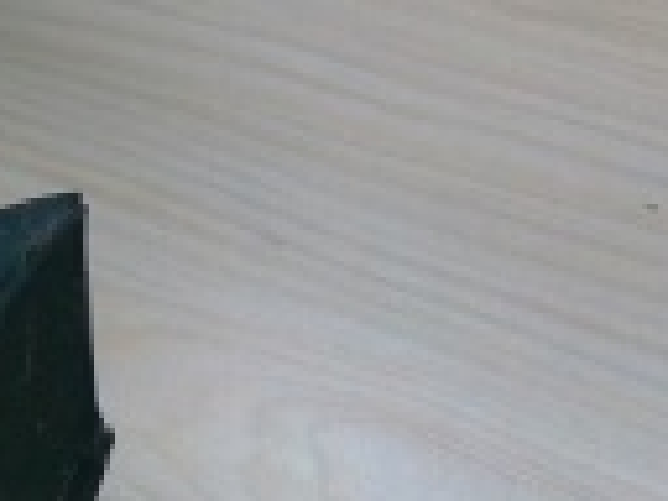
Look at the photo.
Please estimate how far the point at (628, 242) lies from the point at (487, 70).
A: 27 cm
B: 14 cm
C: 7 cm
C: 7 cm
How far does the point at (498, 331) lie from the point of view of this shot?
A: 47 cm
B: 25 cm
B: 25 cm
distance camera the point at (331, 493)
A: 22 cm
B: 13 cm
A: 22 cm
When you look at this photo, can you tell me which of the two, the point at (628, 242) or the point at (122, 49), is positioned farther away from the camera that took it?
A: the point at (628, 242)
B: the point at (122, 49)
B: the point at (122, 49)
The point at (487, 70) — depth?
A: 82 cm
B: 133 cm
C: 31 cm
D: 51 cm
C: 31 cm
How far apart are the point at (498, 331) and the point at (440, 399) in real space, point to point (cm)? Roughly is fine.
2 cm
